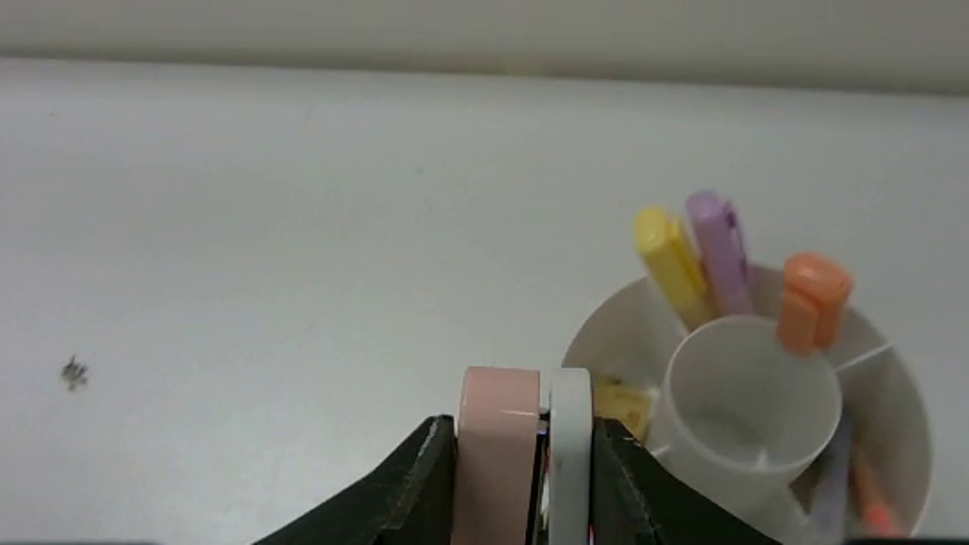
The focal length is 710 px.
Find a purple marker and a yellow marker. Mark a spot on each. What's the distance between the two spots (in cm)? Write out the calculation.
Purple marker: pixel (714, 217), depth ≈ 26.3 cm
Yellow marker: pixel (658, 234), depth ≈ 26.9 cm
Offset in the image plane ≈ 2.1 cm
Depth offset = 26.9 - 26.3 = 0.6 cm
Straight-line distance = √(offset in the image plane² + depth offset²) = √(2.1² + 0.6²) = 2.2 cm
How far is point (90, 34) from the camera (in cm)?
53.2
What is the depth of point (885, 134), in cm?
46.1
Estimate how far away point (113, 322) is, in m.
0.425
